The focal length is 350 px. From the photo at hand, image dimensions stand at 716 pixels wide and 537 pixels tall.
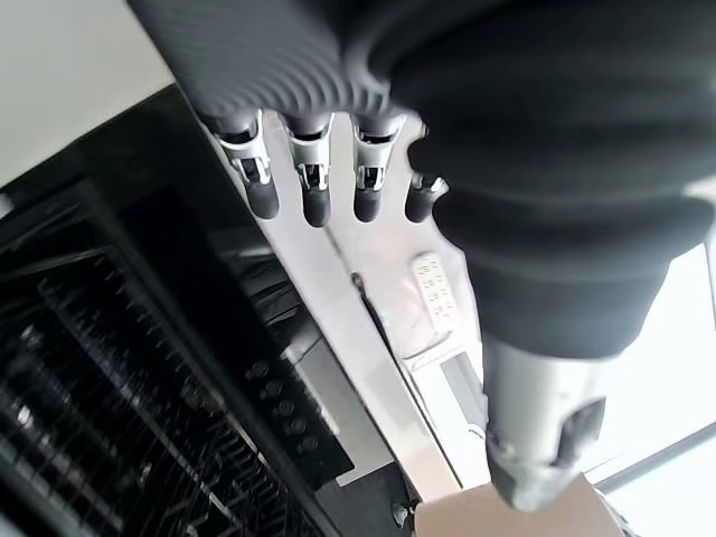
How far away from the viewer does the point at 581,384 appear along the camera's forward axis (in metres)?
0.063

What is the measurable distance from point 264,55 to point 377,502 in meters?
0.421

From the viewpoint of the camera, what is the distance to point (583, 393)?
65 millimetres

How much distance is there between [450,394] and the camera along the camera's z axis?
0.957 metres

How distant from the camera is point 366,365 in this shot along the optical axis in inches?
11.69

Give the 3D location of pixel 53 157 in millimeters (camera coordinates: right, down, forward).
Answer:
(-237, -100, 264)

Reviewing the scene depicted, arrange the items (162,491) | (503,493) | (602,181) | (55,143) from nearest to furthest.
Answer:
(602,181) < (503,493) < (55,143) < (162,491)

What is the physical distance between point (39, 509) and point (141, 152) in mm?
338

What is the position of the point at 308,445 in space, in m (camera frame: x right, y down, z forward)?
(-0.058, 0.162, 0.356)

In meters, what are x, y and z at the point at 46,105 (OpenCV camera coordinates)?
(-0.235, -0.135, 0.255)

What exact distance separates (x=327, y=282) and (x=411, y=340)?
65.9 cm

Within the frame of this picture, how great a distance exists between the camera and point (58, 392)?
32.0 centimetres

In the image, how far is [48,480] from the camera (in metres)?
0.321

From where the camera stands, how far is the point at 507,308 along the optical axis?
0.198 ft

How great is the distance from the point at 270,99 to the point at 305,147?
71mm

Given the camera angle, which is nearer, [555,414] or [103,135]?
[555,414]

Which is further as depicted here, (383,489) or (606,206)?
(383,489)

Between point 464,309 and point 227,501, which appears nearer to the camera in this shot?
point 227,501

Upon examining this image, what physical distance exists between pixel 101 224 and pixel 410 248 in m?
0.641

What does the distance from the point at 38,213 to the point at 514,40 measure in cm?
35.9

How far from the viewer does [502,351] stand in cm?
6.7

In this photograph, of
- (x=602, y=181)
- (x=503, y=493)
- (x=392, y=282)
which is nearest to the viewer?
(x=602, y=181)

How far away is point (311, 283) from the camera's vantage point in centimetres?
27.1
